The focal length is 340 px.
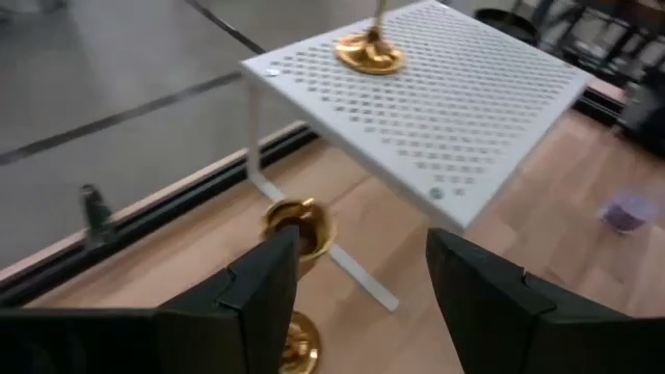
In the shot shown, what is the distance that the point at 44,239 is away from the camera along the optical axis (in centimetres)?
124.8

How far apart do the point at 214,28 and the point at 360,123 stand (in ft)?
8.854

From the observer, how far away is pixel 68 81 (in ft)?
6.168

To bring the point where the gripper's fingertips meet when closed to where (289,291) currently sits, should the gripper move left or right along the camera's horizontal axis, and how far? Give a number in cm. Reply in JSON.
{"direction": "left", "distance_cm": 2.2}

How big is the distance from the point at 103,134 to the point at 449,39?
1.800 metres

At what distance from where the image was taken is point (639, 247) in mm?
449

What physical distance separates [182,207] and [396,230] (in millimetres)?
254

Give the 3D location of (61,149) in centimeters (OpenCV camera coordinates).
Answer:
(-128.3, -19.1, 156.4)

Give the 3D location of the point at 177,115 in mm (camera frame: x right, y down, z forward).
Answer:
(-860, -402, 1824)

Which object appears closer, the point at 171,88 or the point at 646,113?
the point at 646,113

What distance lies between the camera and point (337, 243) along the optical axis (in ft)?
1.296

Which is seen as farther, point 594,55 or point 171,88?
point 594,55

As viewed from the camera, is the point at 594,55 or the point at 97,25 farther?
the point at 594,55

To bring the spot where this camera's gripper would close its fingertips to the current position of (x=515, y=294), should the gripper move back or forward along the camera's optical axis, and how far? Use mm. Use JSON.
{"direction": "back", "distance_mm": 46}

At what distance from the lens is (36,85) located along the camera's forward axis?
1.822 meters

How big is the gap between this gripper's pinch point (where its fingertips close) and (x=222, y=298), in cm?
5.6

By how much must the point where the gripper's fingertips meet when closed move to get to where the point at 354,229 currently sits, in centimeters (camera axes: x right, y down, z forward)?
(1.4, 2.9, 30.3)

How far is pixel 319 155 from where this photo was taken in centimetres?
49.6

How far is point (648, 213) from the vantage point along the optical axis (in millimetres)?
448

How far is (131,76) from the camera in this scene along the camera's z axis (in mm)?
1995

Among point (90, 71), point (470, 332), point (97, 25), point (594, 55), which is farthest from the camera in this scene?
point (594, 55)

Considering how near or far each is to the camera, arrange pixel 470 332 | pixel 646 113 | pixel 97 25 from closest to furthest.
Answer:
pixel 470 332
pixel 646 113
pixel 97 25

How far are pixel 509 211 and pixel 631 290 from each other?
0.521 ft

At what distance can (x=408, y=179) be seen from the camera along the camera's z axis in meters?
0.247

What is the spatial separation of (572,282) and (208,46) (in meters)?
2.532

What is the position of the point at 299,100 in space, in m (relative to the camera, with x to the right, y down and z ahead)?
(-0.030, -0.076, 0.288)

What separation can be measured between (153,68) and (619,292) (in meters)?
2.409
